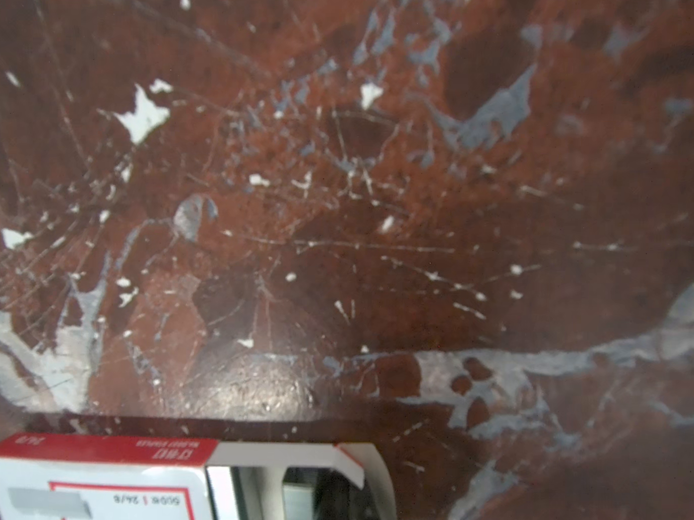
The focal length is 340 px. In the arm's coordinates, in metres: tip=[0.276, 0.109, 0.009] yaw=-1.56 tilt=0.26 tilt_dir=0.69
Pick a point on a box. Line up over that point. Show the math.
Box: at (111, 506)
Going straight down, the gripper lands at: (340, 484)
Offset right in the picture ≈ -0.061 m
Offset up in the picture ≈ -0.003 m
Picture right, in the arm's axes = (cos(yaw), sin(yaw)) = (cos(-1.56), sin(-1.56)) = (0.011, -1.000)
Picture up, in the arm's axes = (-sin(yaw), cos(yaw)) = (1.000, 0.011)
Move = offset right × picture right + offset up × picture up = -0.061 × (0.011, -1.000) + (-0.003) × (1.000, 0.011) = (-0.004, 0.061) m
New position = tip + move = (0.276, 0.109) + (-0.004, 0.061) = (0.272, 0.170) m
Length of the move = √((-0.004)² + 0.061²) = 0.061 m
Already lined up (within 0.02 m)? 0.061 ≥ 0.02, so no
